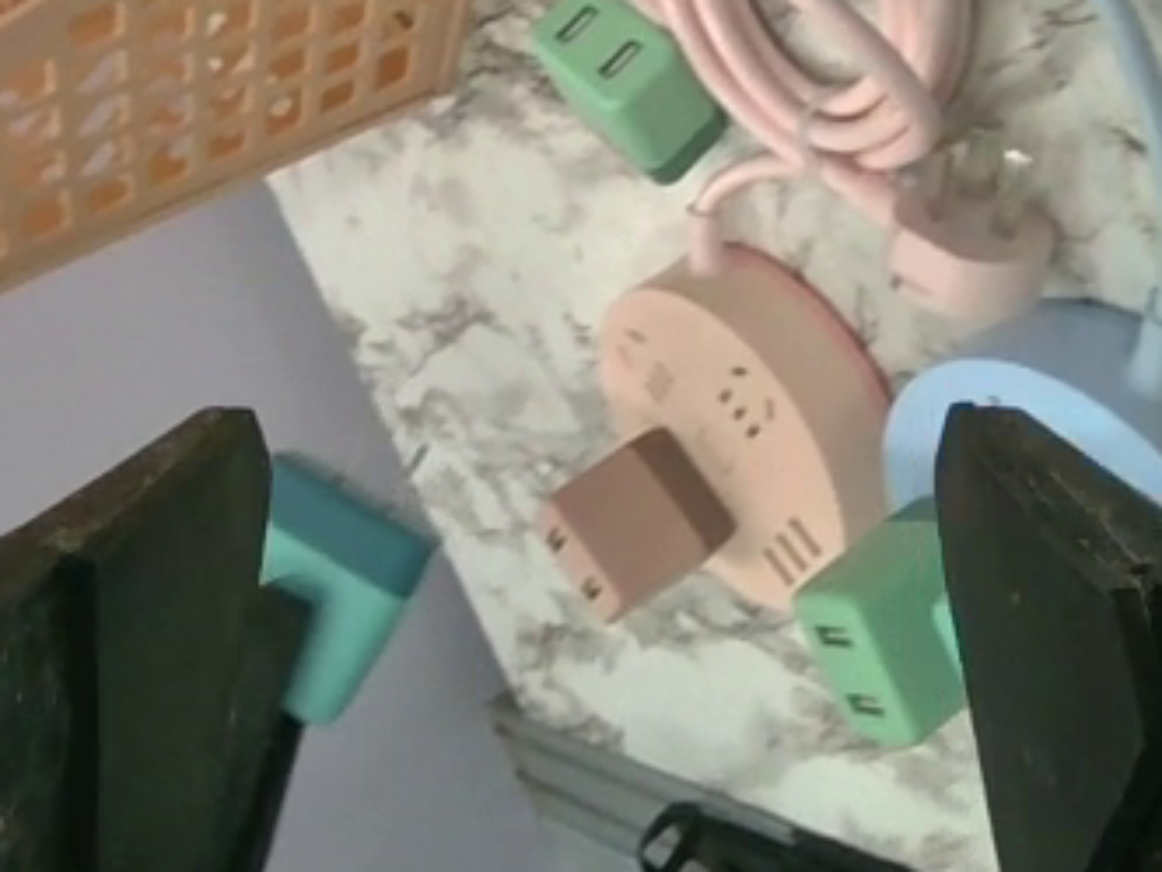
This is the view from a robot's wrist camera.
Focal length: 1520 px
Q: Can you estimate how long the teal plug at <617, 68> is?
A: 0.056 m
Q: When you look at this picture and think about how far things are from the camera, which would you say is nearer, the green adapter at <876, 611> or the teal plug at <617, 68>?
A: the green adapter
Q: Before I do anything, I need to know how wide the teal plug at <617, 68> is.
A: 0.030 m
Q: Give me the direct distance from the teal plug at <617, 68> to the green adapter at <876, 611>.
A: 0.151 m
